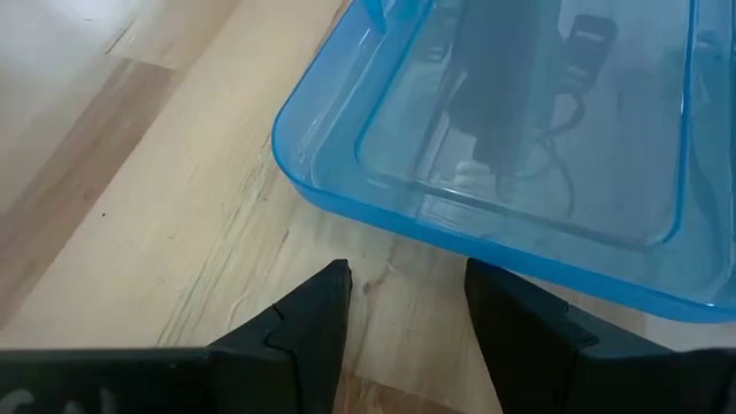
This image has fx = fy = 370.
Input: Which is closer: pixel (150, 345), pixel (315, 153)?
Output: pixel (150, 345)
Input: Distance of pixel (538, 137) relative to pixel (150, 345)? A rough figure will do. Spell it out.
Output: fifteen centimetres
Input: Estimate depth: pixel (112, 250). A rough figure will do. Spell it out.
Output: twelve centimetres
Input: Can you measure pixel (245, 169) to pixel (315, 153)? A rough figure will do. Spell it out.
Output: three centimetres
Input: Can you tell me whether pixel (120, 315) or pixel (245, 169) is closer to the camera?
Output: pixel (120, 315)
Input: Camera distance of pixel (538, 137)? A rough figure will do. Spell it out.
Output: fourteen centimetres
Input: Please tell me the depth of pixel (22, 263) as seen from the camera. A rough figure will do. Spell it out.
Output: twelve centimetres
